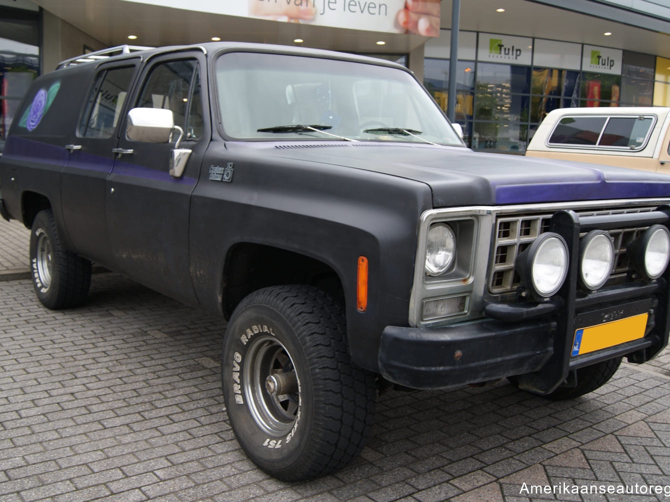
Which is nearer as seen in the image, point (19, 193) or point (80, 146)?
point (80, 146)

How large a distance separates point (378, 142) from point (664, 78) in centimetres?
2653

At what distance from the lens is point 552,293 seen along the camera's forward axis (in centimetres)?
265

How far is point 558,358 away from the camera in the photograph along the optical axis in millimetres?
2737

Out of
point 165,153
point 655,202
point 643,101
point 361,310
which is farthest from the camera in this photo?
point 643,101

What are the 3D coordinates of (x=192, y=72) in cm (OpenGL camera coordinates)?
(-84, 105, -384)

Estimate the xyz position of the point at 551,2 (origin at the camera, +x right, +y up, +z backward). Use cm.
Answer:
(555, 637, -1654)

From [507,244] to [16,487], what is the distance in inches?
94.4

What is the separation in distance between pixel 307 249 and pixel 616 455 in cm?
198

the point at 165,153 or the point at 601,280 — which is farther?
the point at 165,153

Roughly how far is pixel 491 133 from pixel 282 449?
63.7 ft

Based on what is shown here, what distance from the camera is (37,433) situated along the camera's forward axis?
11.3ft

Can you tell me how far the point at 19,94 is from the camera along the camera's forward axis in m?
14.5

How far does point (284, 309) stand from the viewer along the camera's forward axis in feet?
9.49

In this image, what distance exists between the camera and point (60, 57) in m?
14.5

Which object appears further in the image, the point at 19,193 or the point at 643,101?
the point at 643,101

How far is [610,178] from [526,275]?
0.81 meters

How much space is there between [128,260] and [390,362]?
2456 millimetres

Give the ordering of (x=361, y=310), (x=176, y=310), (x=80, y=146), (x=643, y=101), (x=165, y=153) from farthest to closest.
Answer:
(x=643, y=101), (x=176, y=310), (x=80, y=146), (x=165, y=153), (x=361, y=310)

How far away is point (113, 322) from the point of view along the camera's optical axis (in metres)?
5.51

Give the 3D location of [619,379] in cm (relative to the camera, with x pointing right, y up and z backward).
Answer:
(199, -90, -452)

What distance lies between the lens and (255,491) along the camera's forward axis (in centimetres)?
294

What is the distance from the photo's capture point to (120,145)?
4.42m
